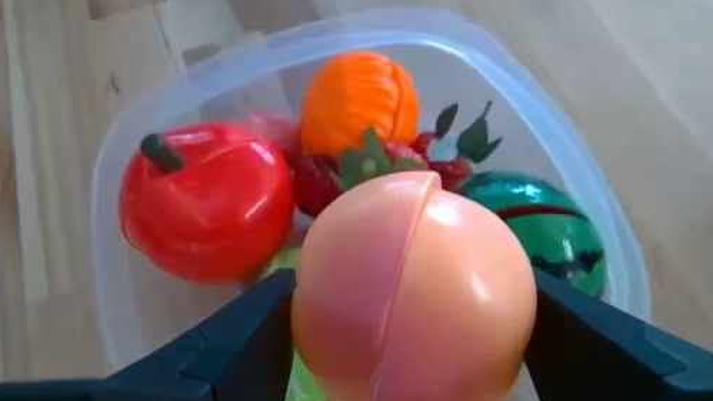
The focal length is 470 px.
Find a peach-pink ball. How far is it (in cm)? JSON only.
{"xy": [413, 303], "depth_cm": 8.3}
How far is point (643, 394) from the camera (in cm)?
6.2
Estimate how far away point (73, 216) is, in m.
0.206
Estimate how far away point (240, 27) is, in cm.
25.1
